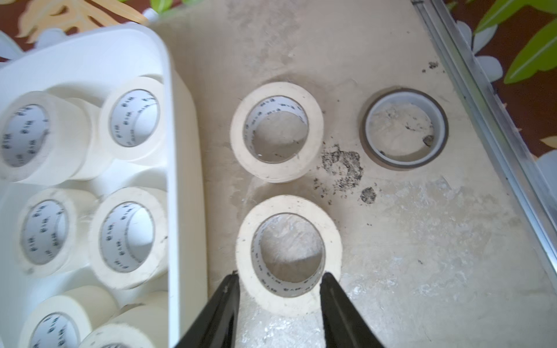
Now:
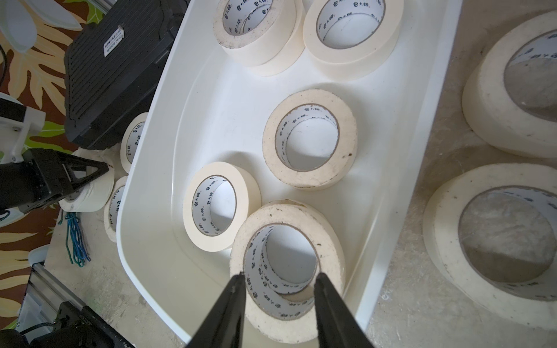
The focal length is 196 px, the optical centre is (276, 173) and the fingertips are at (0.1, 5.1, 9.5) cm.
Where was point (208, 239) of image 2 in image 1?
out of view
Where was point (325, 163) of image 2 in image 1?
[150, 253]
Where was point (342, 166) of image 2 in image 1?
[163, 251]
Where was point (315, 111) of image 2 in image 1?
[135, 204]
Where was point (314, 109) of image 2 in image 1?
[132, 204]
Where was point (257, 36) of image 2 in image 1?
[40, 163]
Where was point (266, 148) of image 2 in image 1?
[93, 262]
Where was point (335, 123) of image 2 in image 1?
[148, 213]
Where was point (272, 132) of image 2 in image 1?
[95, 243]
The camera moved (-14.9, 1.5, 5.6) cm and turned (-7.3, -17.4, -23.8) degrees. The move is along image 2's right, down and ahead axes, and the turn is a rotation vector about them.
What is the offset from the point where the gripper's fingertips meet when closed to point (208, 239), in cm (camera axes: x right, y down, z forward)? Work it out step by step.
Same point in image 1: out of view, so can't triangulate
Depth by eye: about 26.9 cm
Right of the camera: about -9.4 cm
Down from the camera: about 8.4 cm
From the fingertips = (right, down, depth) - fingertips = (-9.4, 8.4, 26.9) - (0.1, 5.1, 9.5) = (-9.5, 3.3, 17.4) cm
Between the fingers? no
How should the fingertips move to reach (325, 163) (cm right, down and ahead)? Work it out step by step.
Same point in image 1: (150, 253)
Lens distortion: small
Corrected for the turn = (150, 253) rotated by (7.3, 17.4, 23.8) degrees = (210, 180)
Shift in x = 210 - 325 = -115 px
Pixels from centre = 210 - 276 = -66 px
Depth = (focal length * move right - pixels from centre * move ahead) / shift = (196 * (-14.9) - (-66) * 5.6) / (-115) = (-2920.4 - (-369.6)) / (-115) = -2550.8 / (-115) = 22.2 cm
Right of the camera = (x - centre x) * depth / focal length = (325 - 276) * 22.2 / 196 = 5.5 cm
Down from the camera = (y - centre y) * depth / focal length = (163 - 173) * 22.2 / 196 = -1.1 cm
From the fingertips = (right, down, depth) - fingertips = (5.5, -1.1, 22.2) - (0.1, 5.1, 9.5) = (5.4, -6.2, 12.7) cm
Between the fingers? no
